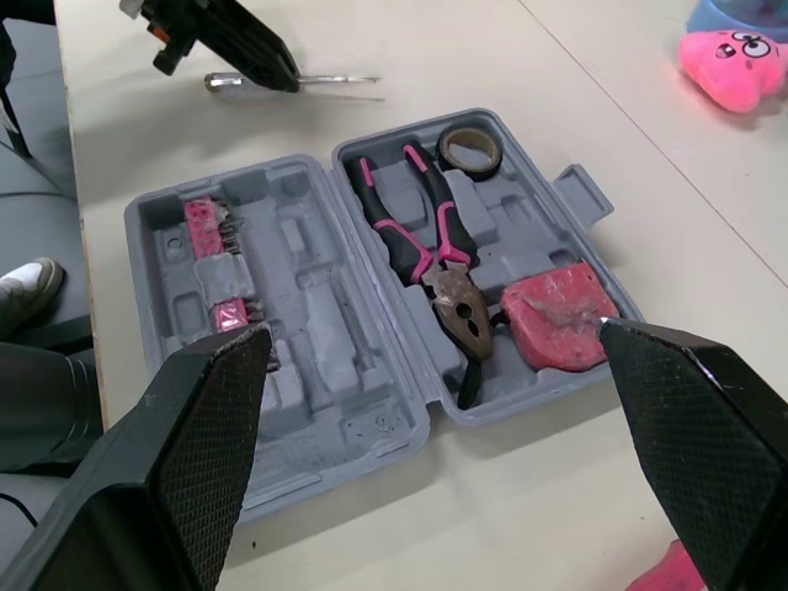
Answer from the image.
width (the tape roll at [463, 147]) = 1.7 in
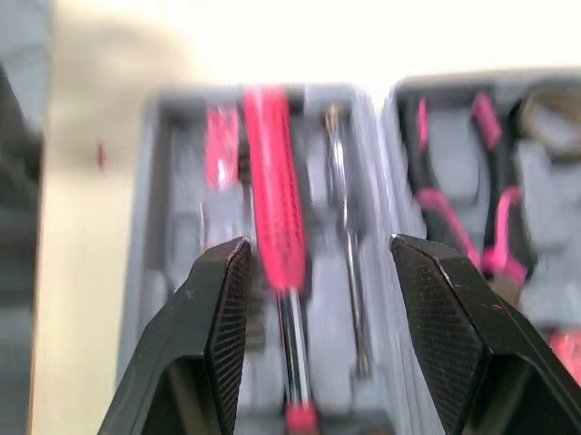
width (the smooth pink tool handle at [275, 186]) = 0.8 in
